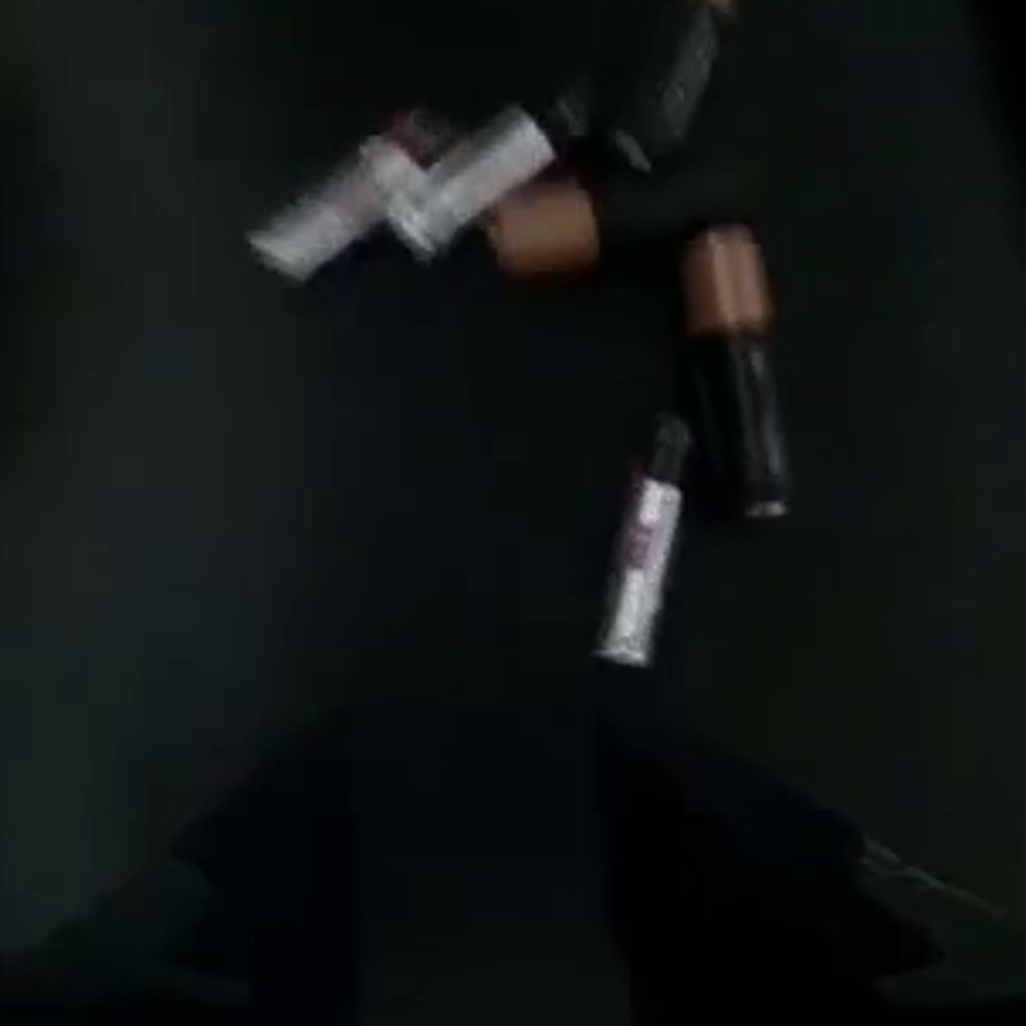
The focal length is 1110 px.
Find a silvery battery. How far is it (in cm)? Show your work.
Location: (645, 563)
Edges: (621, 665), (674, 416)
Span in the image = √((674 - 621)² + (665 - 416)²) = 255 px
Actual span ≈ 4.6 cm
Distance = focal length × actual span / span in the image = 1110 × 4.6 / 255 = 20.0 cm
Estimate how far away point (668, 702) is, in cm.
19.4
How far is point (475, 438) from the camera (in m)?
0.200
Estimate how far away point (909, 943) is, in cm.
6.1
